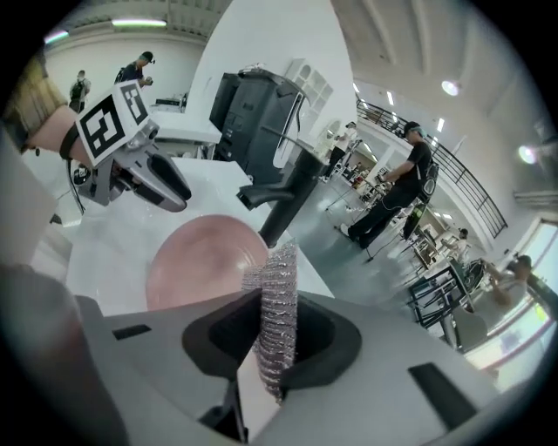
The spot at (303, 176) lies at roughly 16.0 centimeters from the camera.
Seen from the camera, the spot at (381, 258) lies at a depth of 162.1 centimeters.
The depth of the spot at (259, 296) is 8.4 centimeters.
The image puts the spot at (309, 307) at a depth of 6.6 centimeters.
Along the optical axis, the spot at (314, 228) is offset behind the spot at (318, 289) by 110.2 centimeters.
The camera depth at the spot at (379, 135) is 362.7 centimeters.
